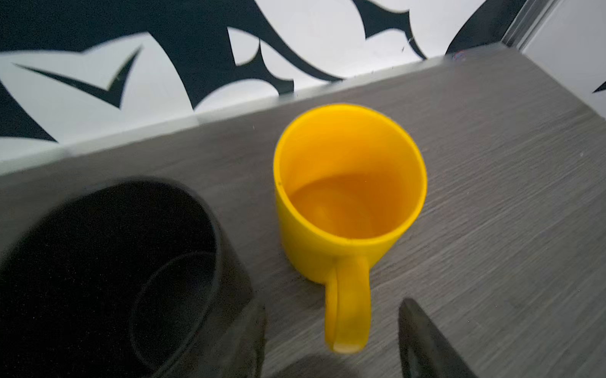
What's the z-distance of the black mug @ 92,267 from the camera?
140 millimeters

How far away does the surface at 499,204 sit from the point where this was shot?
234 millimeters

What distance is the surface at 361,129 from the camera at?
156 millimeters

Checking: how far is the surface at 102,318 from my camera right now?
153 millimeters

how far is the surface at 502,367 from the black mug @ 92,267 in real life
257 millimeters

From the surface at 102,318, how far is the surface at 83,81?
194 millimeters

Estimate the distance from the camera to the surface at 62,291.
128 millimeters

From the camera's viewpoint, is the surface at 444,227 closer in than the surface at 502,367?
no

